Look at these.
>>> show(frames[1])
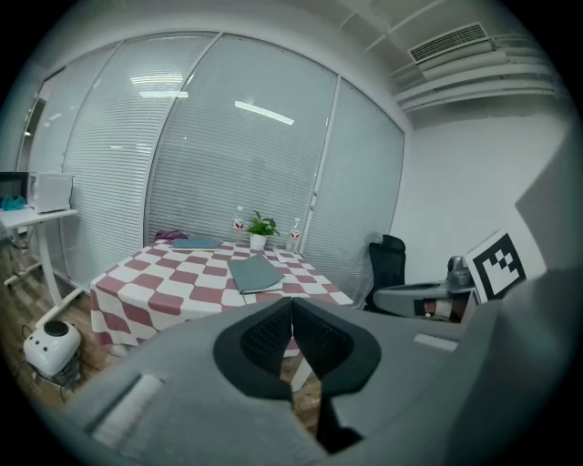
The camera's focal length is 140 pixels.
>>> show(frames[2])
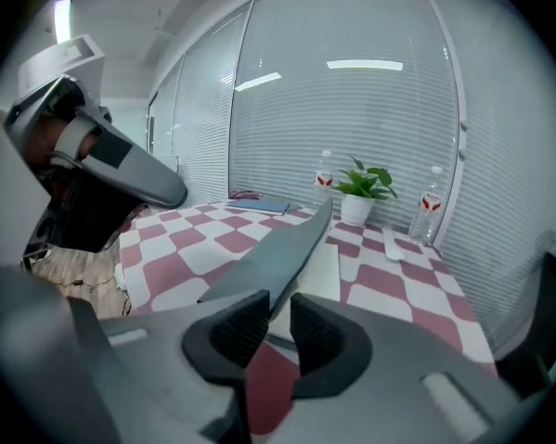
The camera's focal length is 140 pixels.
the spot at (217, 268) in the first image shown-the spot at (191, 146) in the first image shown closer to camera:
the spot at (217, 268) in the first image shown
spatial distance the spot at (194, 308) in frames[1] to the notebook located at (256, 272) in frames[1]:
23.7 centimetres
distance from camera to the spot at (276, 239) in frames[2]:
25.7 centimetres
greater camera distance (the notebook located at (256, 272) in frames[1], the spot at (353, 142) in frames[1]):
the spot at (353, 142) in frames[1]
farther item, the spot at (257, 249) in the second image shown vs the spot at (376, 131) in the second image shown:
the spot at (376, 131) in the second image shown
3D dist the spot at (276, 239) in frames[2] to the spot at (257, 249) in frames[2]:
4.3 centimetres
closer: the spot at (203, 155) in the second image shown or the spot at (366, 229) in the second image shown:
the spot at (366, 229) in the second image shown
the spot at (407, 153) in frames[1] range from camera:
125.9 centimetres
